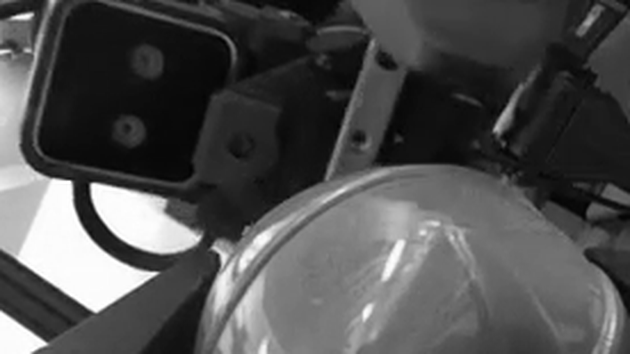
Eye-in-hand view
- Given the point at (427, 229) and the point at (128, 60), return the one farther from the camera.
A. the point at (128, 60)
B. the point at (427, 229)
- A
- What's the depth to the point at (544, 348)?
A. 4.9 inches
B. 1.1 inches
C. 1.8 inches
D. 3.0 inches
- D
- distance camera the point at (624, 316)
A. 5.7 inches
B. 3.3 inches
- B
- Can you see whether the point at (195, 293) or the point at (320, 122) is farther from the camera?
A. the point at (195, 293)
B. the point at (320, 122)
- B
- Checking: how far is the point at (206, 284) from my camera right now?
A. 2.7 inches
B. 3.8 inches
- B
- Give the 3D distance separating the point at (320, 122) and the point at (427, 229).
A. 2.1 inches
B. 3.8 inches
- B
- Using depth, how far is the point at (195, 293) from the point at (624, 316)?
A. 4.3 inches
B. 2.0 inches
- B
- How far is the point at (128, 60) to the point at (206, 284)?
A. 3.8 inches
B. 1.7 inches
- A
